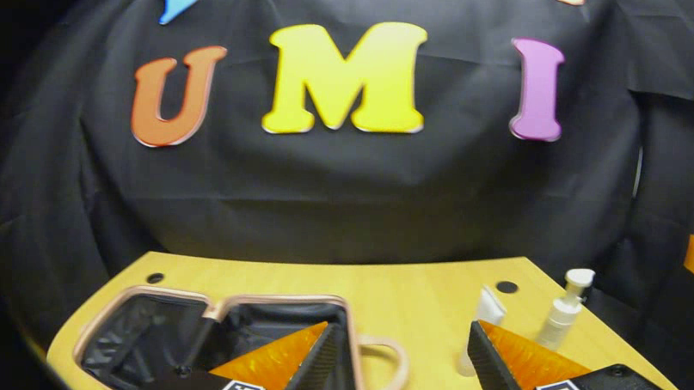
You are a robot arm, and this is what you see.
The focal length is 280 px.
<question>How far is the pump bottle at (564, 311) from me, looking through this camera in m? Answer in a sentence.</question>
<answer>The camera sees the pump bottle at (564, 311) at a depth of 0.234 meters.</answer>
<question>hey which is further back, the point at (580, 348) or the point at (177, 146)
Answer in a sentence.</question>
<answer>Between the point at (177, 146) and the point at (580, 348), the one that lies farther from the camera is the point at (177, 146).</answer>
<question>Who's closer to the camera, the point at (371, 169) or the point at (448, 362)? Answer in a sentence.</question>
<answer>Comparing the point at (371, 169) with the point at (448, 362), the nearer to the camera is the point at (448, 362).</answer>
